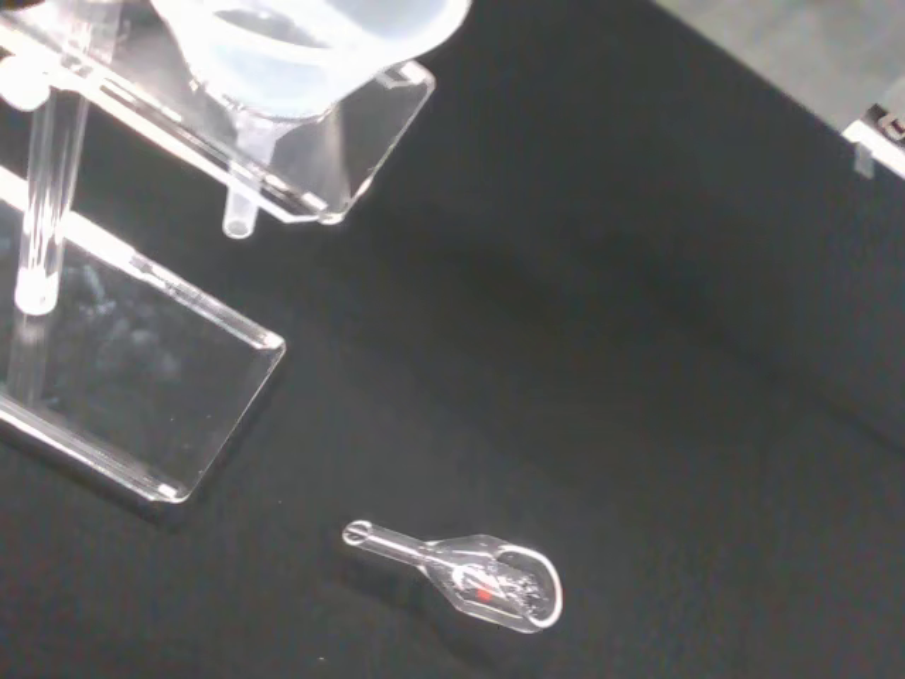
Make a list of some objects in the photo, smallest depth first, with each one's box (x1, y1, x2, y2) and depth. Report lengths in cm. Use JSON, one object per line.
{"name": "translucent plastic funnel", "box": [153, 0, 471, 119], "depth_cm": 20.8}
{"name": "clear acrylic rack", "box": [0, 0, 434, 504], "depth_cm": 38.4}

